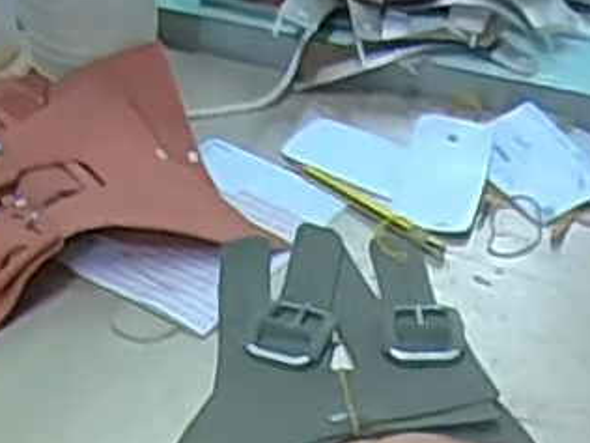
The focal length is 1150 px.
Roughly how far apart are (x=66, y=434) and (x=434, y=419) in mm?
183

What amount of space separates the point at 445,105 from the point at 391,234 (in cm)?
13.7

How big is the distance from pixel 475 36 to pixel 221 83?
0.18 m

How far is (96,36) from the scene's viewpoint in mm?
736

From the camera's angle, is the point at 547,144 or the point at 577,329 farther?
the point at 547,144

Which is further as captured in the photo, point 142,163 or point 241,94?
point 241,94

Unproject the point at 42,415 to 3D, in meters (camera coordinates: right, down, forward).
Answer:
(-0.127, 0.097, 0.573)

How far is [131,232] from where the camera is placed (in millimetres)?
653

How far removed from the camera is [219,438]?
0.56 m

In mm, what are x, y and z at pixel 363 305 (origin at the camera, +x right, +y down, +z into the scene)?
(38, 46, 631)

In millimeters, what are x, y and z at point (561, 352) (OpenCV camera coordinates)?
(143, 70, 609)

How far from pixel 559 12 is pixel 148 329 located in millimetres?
377

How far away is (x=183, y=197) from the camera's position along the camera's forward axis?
695 millimetres

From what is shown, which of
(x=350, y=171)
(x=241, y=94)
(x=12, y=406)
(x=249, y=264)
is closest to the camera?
(x=12, y=406)

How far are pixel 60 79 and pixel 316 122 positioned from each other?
168mm

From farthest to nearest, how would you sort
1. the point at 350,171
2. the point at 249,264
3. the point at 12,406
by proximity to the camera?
the point at 350,171, the point at 249,264, the point at 12,406

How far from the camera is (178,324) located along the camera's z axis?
62.7cm

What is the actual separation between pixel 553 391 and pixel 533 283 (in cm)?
8.8

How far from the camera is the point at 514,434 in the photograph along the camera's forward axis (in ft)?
1.87

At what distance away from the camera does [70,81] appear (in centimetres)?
73.4

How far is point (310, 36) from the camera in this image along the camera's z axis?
785 mm

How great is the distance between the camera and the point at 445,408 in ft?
1.87

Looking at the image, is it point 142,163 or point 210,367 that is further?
point 142,163
